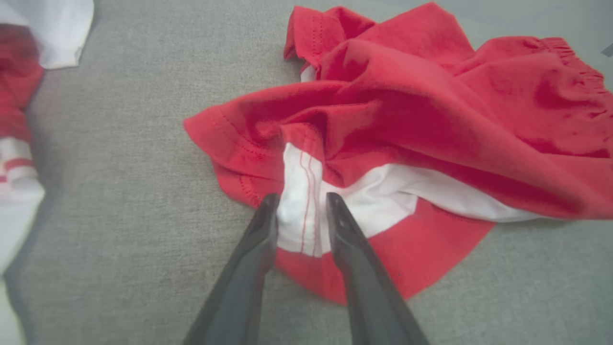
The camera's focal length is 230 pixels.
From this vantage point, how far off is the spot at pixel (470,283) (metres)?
0.129
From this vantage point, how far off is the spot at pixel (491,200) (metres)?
0.124
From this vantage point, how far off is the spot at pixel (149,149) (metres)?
0.126
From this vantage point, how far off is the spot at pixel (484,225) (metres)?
0.140
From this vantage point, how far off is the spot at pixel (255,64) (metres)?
0.173
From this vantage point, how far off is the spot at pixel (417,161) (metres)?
0.123
